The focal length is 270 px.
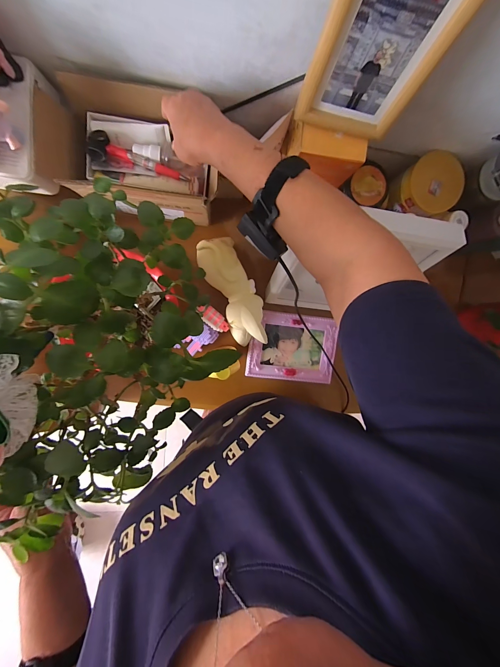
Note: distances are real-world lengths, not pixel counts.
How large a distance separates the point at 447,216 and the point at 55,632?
818 millimetres

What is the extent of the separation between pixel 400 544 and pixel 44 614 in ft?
1.310

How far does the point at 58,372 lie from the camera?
219mm

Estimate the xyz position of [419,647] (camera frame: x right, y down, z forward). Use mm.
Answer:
(72, 133, 114)

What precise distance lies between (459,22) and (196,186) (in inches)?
13.46

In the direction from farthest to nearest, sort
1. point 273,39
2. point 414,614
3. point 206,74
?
point 206,74, point 273,39, point 414,614

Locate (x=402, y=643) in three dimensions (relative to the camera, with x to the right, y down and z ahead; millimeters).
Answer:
(67, 135, 117)

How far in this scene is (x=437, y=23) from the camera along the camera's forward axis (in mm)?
244

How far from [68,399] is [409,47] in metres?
0.464

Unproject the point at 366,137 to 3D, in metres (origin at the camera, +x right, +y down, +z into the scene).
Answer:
(0.154, -0.259, 0.354)

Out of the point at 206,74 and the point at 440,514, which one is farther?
the point at 206,74

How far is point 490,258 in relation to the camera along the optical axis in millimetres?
679

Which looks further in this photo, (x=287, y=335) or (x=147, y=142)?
(x=287, y=335)

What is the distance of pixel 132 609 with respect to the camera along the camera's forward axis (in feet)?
0.617

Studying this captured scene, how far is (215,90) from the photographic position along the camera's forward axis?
15.03 inches

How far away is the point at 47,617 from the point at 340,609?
1.189 ft

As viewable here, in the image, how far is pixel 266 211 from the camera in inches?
11.60

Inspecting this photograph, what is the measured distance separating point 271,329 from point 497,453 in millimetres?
500

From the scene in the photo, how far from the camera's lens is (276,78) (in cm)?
35.3

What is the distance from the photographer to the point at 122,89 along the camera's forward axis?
1.241 ft

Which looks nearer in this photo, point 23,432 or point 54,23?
point 23,432

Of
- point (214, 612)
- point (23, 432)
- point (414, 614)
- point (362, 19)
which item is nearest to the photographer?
point (414, 614)

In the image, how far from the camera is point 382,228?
0.807 feet
